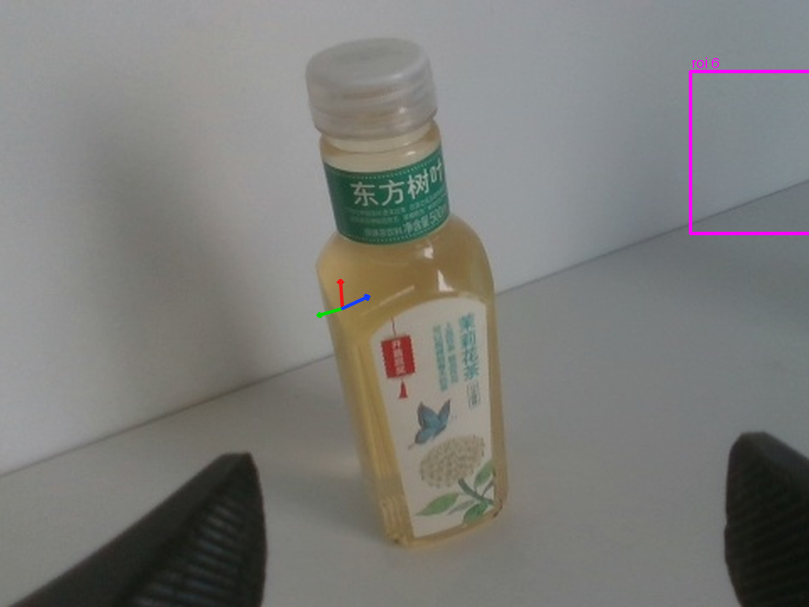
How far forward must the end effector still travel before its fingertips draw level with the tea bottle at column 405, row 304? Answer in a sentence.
The forward offset of the tea bottle at column 405, row 304 from the gripper's fingertips along the gripper's axis is 13.6 centimetres.
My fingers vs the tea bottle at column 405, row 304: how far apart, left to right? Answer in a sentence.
The side offset from the fingertips to the tea bottle at column 405, row 304 works out to 2.8 centimetres left.
